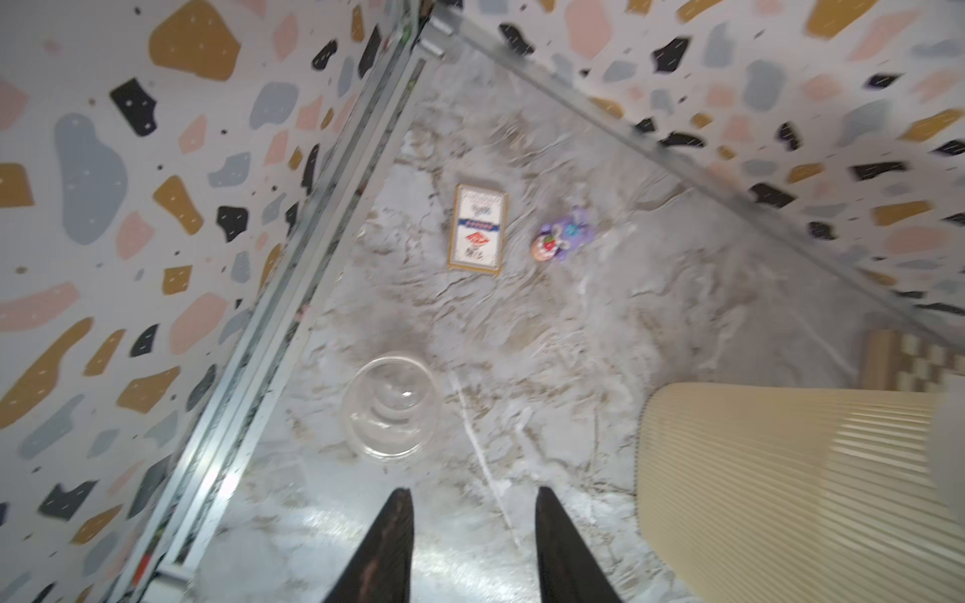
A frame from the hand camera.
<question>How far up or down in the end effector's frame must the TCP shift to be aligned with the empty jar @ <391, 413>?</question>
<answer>The gripper should go 166 millimeters down.</answer>
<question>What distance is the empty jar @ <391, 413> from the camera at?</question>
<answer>It's roughly 364 millimeters from the lens.</answer>
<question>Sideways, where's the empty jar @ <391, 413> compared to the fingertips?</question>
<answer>It's 92 millimeters to the left.</answer>
